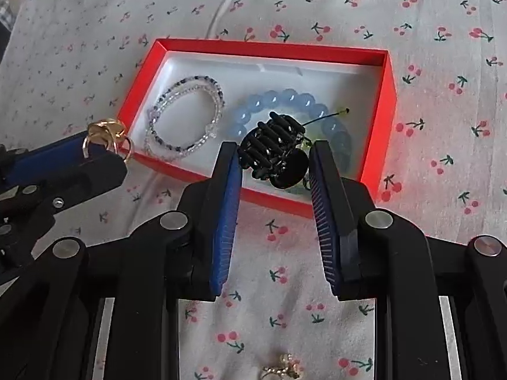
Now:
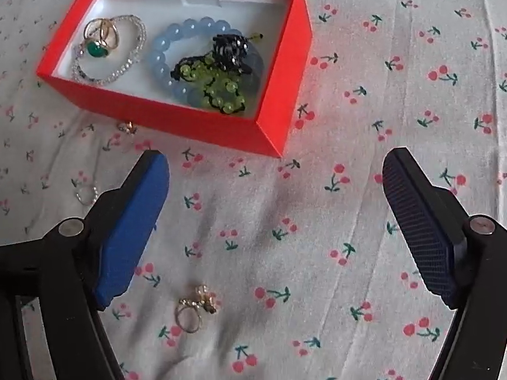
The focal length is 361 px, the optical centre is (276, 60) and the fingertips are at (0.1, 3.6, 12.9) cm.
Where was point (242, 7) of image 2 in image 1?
[326, 77]
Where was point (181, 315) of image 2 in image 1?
out of view
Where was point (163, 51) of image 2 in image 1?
[244, 124]
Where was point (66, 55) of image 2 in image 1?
[139, 119]
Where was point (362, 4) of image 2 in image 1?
[447, 62]
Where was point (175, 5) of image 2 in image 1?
[252, 71]
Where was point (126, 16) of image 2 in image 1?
[200, 77]
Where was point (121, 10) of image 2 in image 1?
[193, 72]
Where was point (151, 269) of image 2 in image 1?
[235, 337]
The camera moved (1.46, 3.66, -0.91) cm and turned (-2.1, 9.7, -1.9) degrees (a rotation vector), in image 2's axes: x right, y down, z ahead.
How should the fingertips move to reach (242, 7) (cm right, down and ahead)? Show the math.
Same point in image 1: (326, 77)
Lens distortion: small
Corrected for the turn = (326, 77) rotated by (2.1, -9.7, 1.9) degrees = (264, 64)
Disparity in y = 64 − 7 = 57 px
Pixels from centre = 64 − 60 = 4 px
Depth = (focal length × move down − pixels from centre × move ahead) ÷ disparity = (361 × 3.66 − 4 × (-0.91)) ÷ 57 = (1321.26 − (-3.64)) ÷ 57 = 1324.9 ÷ 57 = 23.2 cm
Right of the camera = (x − centre x) × depth ÷ focal length = (242 − 276) × 23.2 ÷ 361 = -2.2 cm
Down from the camera = (y − centre y) × depth ÷ focal length = (7 − 60) × 23.2 ÷ 361 = -3.4 cm
Offset = (right, down, depth) − fingertips = (-2.2, -3.4, 23.2) − (0.1, 3.6, 12.9) = (-2.3, -7.0, 10.3) cm
Is that point where the fingertips would close? no
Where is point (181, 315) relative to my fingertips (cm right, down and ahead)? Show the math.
Same point in image 1: out of view, so can't triangulate
Depth by eye ≈ 15.9 cm
Right of the camera ≈ -5.3 cm
Down from the camera ≈ 14.1 cm
Offset = (right, down, depth) − fingertips = (-5.3, 14.1, 15.9) − (0.1, 3.6, 12.9) = (-5.4, 10.5, 3.0) cm
Is that point where the fingertips would close? no
